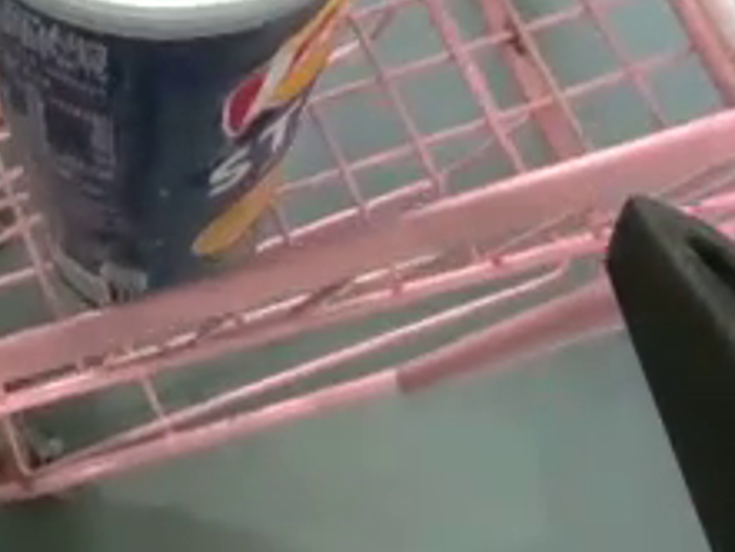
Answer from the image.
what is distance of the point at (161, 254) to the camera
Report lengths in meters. About 0.248 m.
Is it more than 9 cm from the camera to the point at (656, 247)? Yes.
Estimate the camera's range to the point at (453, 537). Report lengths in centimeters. About 91.2 cm.
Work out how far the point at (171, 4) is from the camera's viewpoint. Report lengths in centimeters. About 13.3 cm.
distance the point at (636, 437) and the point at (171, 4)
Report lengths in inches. About 34.0 in.
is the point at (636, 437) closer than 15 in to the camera No.
